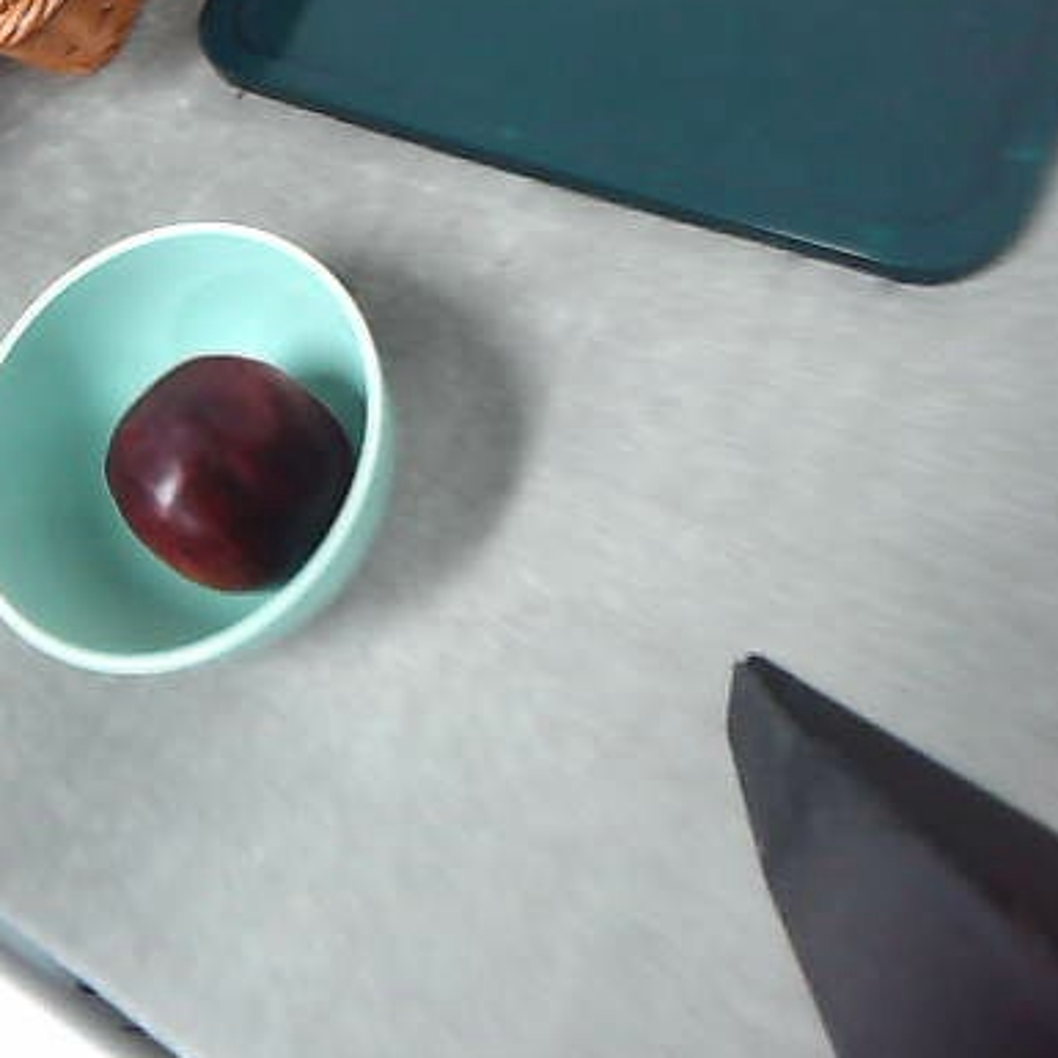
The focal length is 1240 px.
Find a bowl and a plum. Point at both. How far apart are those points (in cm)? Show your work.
Bowl: pixel (39, 463), depth ≈ 34.7 cm
Plum: pixel (232, 471), depth ≈ 30.4 cm
Gap in the image plane ≈ 5.8 cm
Depth gap = 34.7 - 30.4 = 4.3 cm
Total distance = √(gap in the image plane² + depth gap²) = √(5.8² + 4.3²) = 7.2 cm
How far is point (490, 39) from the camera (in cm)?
38.8
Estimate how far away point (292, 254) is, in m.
0.321
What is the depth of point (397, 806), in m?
0.315
